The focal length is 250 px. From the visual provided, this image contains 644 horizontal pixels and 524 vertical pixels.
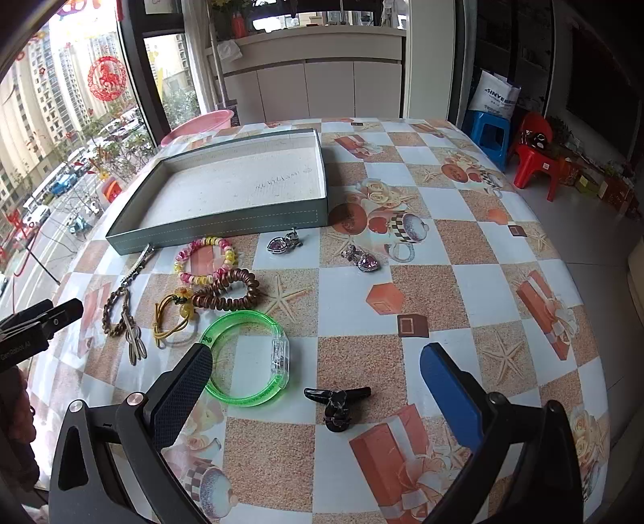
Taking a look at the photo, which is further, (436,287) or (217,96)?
(217,96)

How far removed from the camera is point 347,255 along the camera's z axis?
0.733ft

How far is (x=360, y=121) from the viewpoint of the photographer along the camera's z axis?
0.456m

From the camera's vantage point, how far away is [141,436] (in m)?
0.045

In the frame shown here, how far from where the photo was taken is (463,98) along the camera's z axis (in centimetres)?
99.1

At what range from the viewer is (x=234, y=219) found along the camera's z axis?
0.779 feet

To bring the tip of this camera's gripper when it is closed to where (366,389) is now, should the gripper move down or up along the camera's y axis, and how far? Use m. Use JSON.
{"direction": "down", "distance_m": 0.038}

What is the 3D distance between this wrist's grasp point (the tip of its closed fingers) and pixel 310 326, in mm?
61

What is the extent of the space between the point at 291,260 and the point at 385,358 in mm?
122

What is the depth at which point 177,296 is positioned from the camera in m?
0.200

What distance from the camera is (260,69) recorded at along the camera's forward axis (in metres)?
1.070

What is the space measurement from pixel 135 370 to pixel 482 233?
387mm

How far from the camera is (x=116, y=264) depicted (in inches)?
9.98

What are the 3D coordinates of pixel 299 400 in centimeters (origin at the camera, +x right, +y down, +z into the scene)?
(-1.1, 8.6, 15.6)

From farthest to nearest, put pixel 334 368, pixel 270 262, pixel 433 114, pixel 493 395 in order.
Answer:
1. pixel 433 114
2. pixel 270 262
3. pixel 334 368
4. pixel 493 395

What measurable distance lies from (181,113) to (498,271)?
1711 millimetres

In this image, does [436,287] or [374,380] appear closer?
[374,380]

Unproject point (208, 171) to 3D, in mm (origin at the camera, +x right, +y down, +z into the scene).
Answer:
(-179, -173, 360)

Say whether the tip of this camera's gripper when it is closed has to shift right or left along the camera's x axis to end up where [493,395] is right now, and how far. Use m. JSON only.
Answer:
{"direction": "right", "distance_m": 0.059}

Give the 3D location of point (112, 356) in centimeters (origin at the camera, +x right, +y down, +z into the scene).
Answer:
(-20.6, 8.2, 17.7)

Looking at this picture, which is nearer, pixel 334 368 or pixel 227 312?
pixel 334 368

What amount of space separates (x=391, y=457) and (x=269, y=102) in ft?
5.555

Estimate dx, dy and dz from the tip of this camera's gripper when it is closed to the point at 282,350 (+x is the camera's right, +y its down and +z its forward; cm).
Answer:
(-2.4, 1.6, 3.7)

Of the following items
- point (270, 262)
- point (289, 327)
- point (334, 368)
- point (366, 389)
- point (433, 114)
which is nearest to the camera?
point (366, 389)

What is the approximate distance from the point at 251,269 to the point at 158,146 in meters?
1.293

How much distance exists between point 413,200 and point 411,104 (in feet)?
4.253

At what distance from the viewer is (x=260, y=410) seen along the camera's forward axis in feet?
0.498
